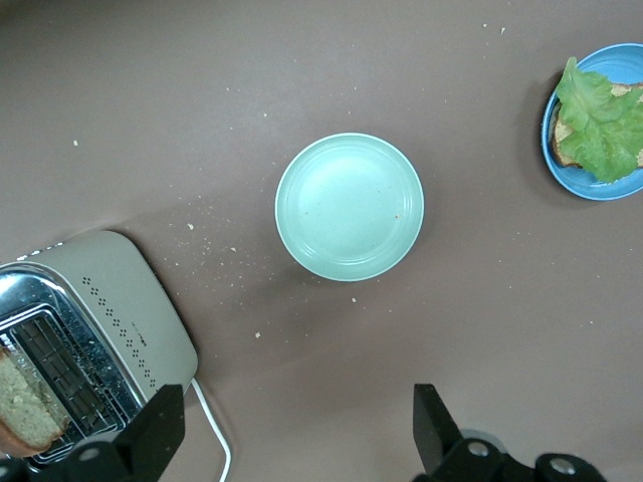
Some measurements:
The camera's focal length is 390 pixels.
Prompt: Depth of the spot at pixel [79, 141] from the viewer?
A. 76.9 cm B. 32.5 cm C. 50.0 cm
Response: C

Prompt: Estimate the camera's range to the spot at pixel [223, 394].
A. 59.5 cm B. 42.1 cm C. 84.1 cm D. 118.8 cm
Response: A

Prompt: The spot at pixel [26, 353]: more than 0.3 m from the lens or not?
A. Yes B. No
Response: A

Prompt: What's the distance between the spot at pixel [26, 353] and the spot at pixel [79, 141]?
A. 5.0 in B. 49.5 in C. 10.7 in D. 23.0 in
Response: C

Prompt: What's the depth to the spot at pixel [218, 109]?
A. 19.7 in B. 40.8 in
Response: A

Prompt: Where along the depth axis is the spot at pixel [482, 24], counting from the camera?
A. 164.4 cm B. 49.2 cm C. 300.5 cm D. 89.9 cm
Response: B

